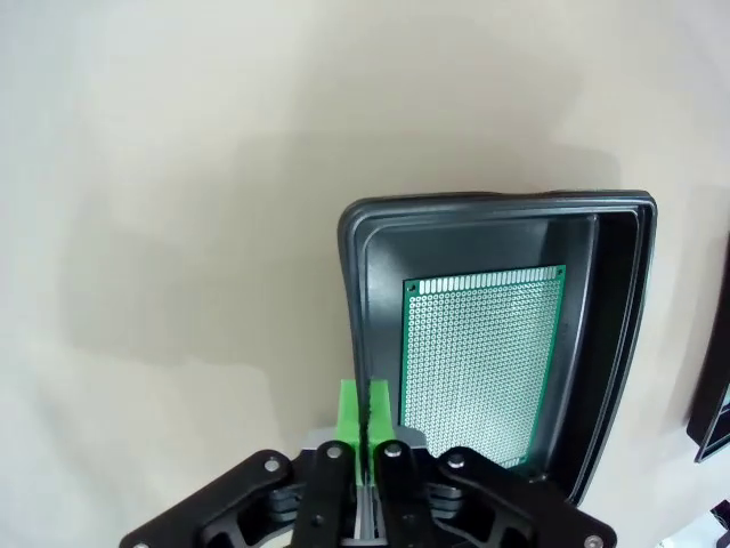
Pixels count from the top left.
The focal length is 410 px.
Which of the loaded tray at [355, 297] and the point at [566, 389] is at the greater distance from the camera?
Measured from the camera, the farther of the loaded tray at [355, 297] and the point at [566, 389] is the point at [566, 389].
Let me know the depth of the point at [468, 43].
From the lens, the point at [468, 43] is about 150 mm away.
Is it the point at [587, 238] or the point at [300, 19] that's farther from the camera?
Given the point at [587, 238] and the point at [300, 19], the farther one from the lens is the point at [587, 238].
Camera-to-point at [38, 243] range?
From the viewpoint of this photo, the point at [38, 243] is 143 mm away.
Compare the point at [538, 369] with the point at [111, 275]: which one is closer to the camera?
Between the point at [538, 369] and the point at [111, 275], the one more in the foreground is the point at [111, 275].
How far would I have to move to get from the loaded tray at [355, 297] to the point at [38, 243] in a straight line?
The Euclidean distance from the loaded tray at [355, 297] to the point at [38, 243] measures 148 mm.
